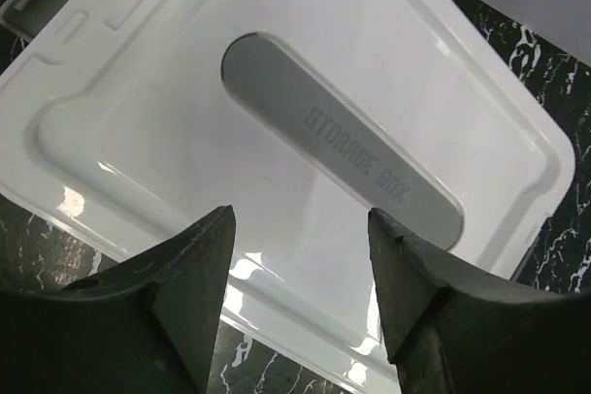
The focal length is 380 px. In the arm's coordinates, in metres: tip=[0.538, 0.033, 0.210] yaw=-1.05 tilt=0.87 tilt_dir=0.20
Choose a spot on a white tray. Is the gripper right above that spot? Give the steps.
White tray: at (122, 139)
Going straight down, the gripper lands at: (271, 199)
Error right in the image ≈ -0.067 m
Error up in the image ≈ 0.028 m
Image right, in the arm's axes = (cos(yaw), sin(yaw)) = (cos(-1.05), sin(-1.05)) = (0.498, -0.867)
Image up, in the arm's axes = (-sin(yaw), cos(yaw)) = (0.867, 0.498)
Move = error right × image right + error up × image up = -0.067 × (0.498, -0.867) + 0.028 × (0.867, 0.498) = (-0.009, 0.072) m
New position = tip + move = (0.538, 0.033) + (-0.009, 0.072) = (0.529, 0.105) m
Distance to move = √((-0.009)² + 0.072²) = 0.073 m
Lined up (within 0.02 m)? 0.073 ≥ 0.02, so no
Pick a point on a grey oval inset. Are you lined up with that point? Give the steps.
Grey oval inset: at (262, 76)
Going straight down, the gripper lands at: (271, 199)
Error right in the image ≈ -0.006 m
Error up in the image ≈ 0.059 m
Image right, in the arm's axes = (cos(yaw), sin(yaw)) = (cos(-1.05), sin(-1.05)) = (0.498, -0.867)
Image up, in the arm's axes = (-sin(yaw), cos(yaw)) = (0.867, 0.498)
Move = error right × image right + error up × image up = -0.006 × (0.498, -0.867) + 0.059 × (0.867, 0.498) = (0.048, 0.035) m
New position = tip + move = (0.538, 0.033) + (0.048, 0.035) = (0.586, 0.068) m
Distance to move = √(0.048² + 0.035²) = 0.059 m
Lined up (within 0.02 m)? 0.059 ≥ 0.02, so no
